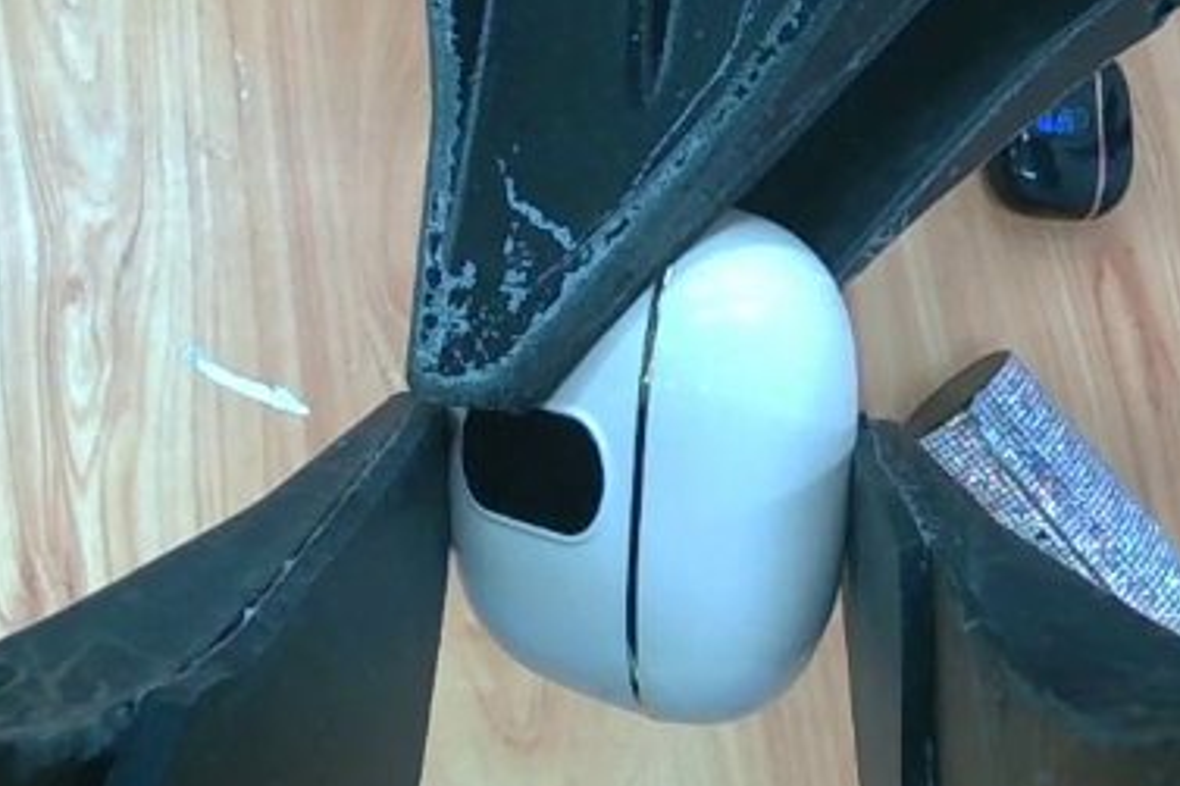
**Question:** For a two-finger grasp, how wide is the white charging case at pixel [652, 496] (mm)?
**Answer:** Roughly 44 millimetres

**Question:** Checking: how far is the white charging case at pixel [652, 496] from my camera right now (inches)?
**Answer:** Roughly 5.0 inches

